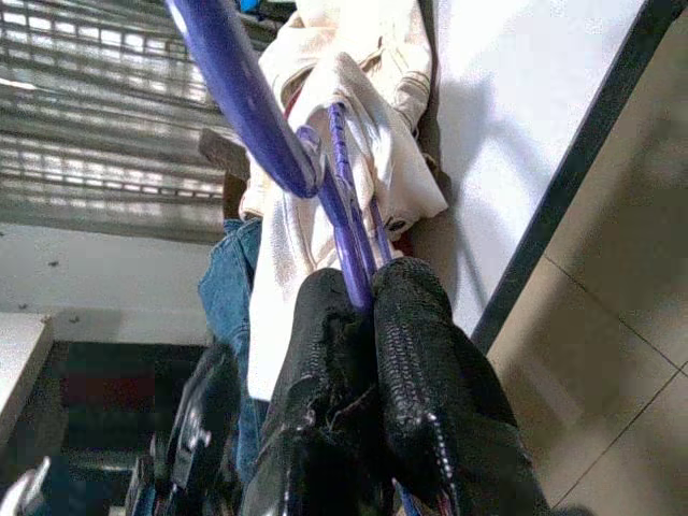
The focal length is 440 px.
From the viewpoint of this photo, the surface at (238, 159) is 50.6 centimetres away.
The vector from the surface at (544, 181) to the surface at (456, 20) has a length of 17.3 centimetres.
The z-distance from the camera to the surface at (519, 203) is 22.3 centimetres.
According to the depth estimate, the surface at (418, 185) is 25.9 centimetres from the camera.
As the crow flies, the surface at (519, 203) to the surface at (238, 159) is 36.4 centimetres.
